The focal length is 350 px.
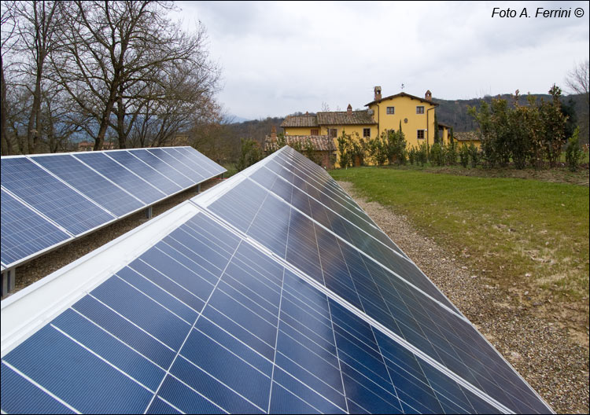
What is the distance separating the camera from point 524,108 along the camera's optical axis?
1691 cm

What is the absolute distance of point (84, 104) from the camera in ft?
57.1

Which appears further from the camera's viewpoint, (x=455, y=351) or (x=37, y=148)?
(x=37, y=148)

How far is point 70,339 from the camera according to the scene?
4.21 ft

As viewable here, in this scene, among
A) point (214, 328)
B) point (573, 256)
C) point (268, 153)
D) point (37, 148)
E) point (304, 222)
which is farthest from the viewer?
point (268, 153)

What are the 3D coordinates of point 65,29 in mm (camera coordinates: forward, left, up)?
(15570, 10084, 7836)

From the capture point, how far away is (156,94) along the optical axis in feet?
60.7

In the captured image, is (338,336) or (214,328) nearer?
(214,328)

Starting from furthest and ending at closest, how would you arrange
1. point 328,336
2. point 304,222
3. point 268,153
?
point 268,153 > point 304,222 > point 328,336

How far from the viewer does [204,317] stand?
1713mm

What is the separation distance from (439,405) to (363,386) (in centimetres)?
50

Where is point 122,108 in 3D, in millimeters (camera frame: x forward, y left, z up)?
(19297, 9411, 5424)

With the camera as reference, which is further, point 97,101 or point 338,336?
point 97,101

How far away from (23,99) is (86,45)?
3.60 m

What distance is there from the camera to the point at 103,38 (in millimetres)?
17078

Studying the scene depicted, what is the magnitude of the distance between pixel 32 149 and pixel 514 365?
18.1 m

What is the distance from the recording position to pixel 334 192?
1015 centimetres

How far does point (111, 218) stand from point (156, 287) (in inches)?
280

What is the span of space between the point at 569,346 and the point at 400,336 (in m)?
4.64

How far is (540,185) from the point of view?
14.0 m

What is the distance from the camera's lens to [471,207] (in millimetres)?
13281

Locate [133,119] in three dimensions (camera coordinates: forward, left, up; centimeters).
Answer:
(2030, 927, 507)

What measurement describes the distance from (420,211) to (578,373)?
384 inches
